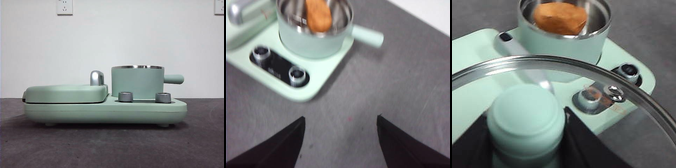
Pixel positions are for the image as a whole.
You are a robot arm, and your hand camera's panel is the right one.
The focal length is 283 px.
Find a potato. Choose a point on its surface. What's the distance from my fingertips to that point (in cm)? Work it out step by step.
Where the fingertips would meet: at (529, 118), depth ≈ 12.3 cm
Potato: at (559, 18), depth ≈ 48.2 cm
Ahead = object depth - fingertip depth = 48.2 - 12.3 = 35.9 cm
Right of the fingertips ≈ 5.5 cm
Down from the fingertips ≈ -8.4 cm
Straight-line distance = √(ahead² + right² + down²) = √(35.9² + 5.5² + (-8.4)²) = 37.3 cm
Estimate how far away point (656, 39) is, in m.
0.638
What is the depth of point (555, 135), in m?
0.098
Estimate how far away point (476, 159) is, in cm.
8.6
